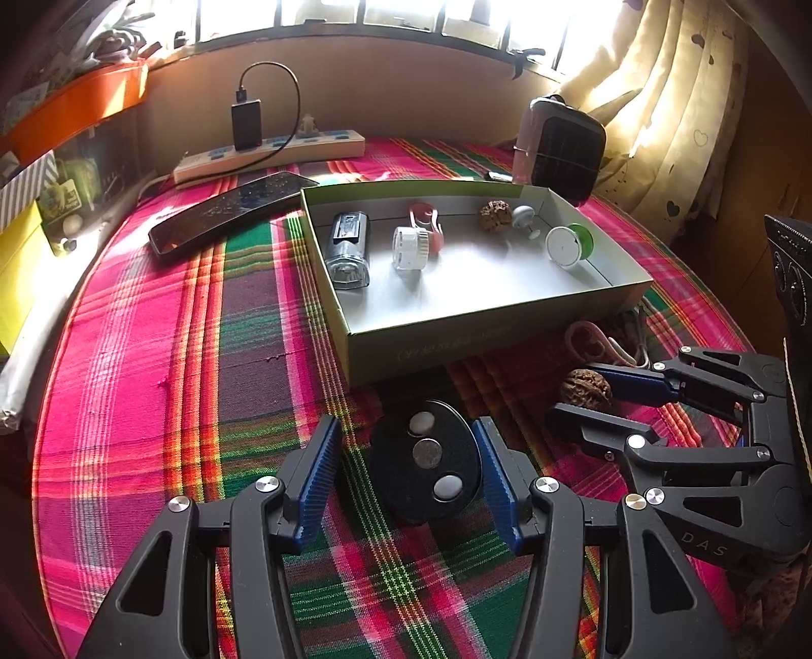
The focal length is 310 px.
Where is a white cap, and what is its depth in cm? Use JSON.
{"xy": [410, 243], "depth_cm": 17.8}
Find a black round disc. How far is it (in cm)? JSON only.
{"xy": [410, 490], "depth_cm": 10.4}
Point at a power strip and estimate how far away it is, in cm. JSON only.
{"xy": [331, 145], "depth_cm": 33.0}
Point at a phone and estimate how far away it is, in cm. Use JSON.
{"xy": [196, 227], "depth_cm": 19.7}
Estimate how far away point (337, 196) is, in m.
0.206
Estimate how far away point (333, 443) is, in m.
0.107
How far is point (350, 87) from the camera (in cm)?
38.6
